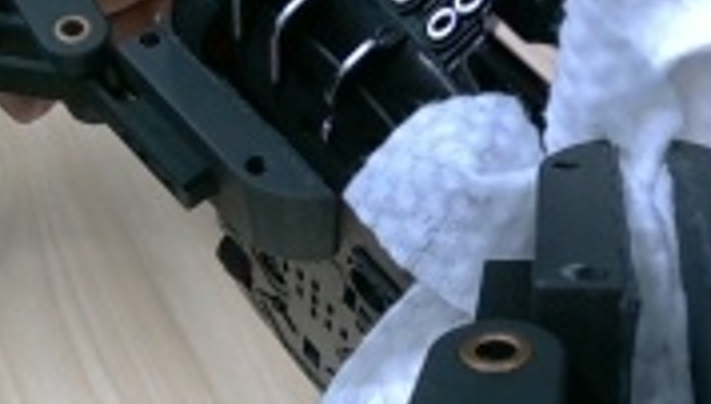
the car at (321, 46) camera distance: 13.7 centimeters
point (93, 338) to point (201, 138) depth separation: 14.8 centimeters
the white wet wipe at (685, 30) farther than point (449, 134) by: 2.0 centimeters
